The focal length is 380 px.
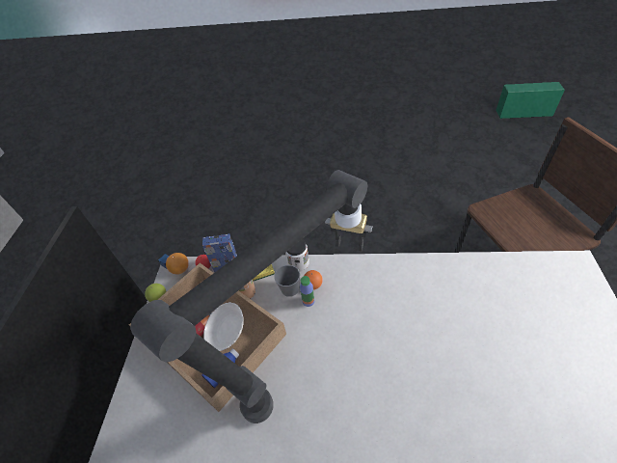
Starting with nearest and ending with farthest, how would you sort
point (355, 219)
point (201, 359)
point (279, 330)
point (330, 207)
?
point (201, 359) < point (330, 207) < point (355, 219) < point (279, 330)

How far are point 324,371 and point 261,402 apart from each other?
0.212 meters

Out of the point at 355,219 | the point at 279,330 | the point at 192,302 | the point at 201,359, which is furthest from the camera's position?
the point at 279,330

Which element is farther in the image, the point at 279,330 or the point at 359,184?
the point at 279,330

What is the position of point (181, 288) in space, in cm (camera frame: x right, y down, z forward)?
(-44.2, 20.0, 134.1)

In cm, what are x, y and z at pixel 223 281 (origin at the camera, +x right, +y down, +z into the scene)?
(-15.1, 8.8, 68.0)

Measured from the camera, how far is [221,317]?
4.126 ft

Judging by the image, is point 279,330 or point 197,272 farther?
point 197,272

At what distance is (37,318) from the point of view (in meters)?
1.140

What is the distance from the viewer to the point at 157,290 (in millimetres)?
1328

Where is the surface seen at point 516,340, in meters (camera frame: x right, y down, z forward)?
(0.633, 0.331, 1.173)

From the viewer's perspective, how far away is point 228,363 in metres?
0.820

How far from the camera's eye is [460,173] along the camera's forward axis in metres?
2.755

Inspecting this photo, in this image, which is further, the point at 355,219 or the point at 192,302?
the point at 355,219

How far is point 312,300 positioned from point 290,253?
17.8 centimetres

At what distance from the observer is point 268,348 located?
1.184m

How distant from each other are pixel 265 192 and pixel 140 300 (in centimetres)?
129.9

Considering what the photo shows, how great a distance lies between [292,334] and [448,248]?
1.425 m

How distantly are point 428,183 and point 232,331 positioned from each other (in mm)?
1959

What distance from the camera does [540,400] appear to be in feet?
3.463

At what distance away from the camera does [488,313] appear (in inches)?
48.76

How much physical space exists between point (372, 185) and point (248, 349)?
1798 mm

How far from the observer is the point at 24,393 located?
1.091m
